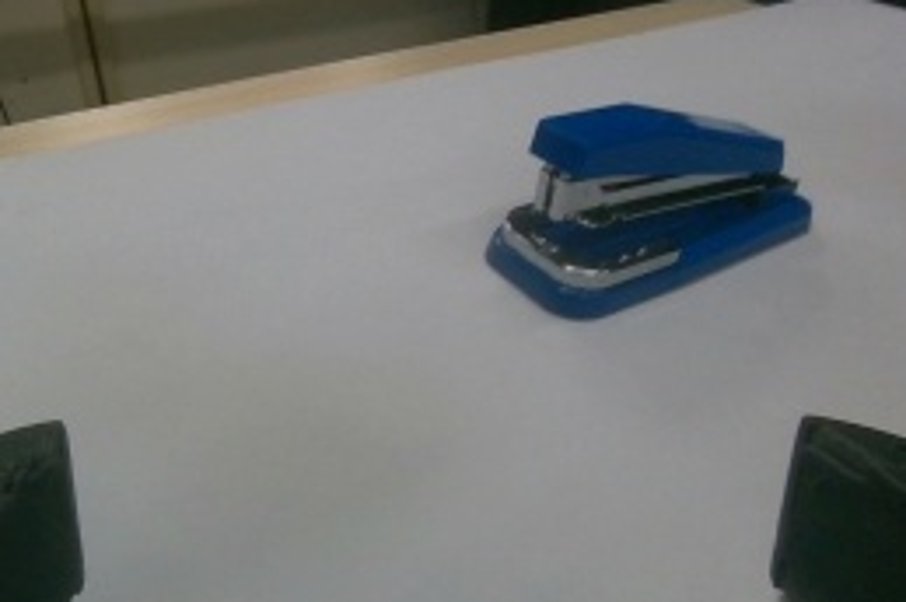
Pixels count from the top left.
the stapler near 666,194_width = 0.068 meters
